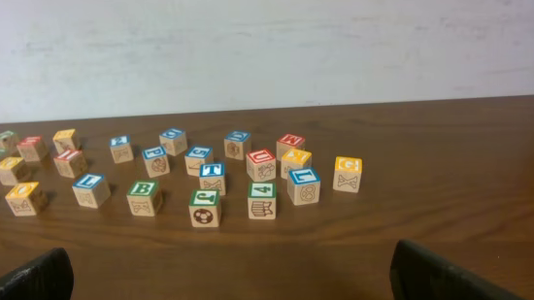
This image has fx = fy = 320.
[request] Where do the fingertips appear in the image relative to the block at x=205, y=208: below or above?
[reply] below
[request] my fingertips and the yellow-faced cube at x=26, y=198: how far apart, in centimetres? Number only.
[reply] 36.7
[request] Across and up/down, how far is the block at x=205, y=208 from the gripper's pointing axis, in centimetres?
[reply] left: 2.2, then down: 11.5
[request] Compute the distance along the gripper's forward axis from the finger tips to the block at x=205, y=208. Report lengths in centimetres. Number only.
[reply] 21.2
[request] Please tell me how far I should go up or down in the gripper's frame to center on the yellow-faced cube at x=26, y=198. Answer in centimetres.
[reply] down: 12.7
